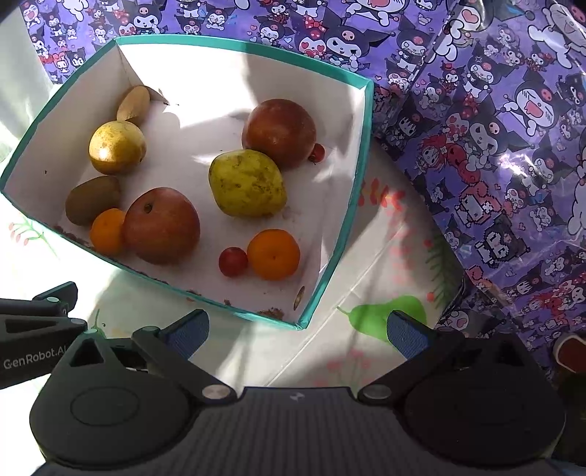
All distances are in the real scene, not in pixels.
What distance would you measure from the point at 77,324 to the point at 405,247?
282mm

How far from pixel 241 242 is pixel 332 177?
0.117m

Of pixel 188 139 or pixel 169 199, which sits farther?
pixel 188 139

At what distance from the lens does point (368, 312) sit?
24.9cm

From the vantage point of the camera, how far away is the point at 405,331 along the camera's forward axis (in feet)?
0.337

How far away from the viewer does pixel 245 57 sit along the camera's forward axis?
204 mm

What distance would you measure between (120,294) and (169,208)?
4.14 inches

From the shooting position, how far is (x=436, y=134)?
219mm

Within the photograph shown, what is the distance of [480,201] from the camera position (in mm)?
194

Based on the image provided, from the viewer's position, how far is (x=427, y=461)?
3.3 centimetres

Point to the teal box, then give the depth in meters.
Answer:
[352,205], 0.157 meters

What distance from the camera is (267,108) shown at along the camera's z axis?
0.222 meters

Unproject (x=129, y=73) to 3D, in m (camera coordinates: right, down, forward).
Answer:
(-0.204, -0.213, 0.235)

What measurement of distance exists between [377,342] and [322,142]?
214 mm

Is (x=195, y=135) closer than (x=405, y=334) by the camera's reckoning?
No

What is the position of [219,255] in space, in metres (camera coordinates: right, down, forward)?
(-0.071, 0.007, 0.243)

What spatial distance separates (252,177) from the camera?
0.211m

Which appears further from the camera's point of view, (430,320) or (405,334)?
(430,320)
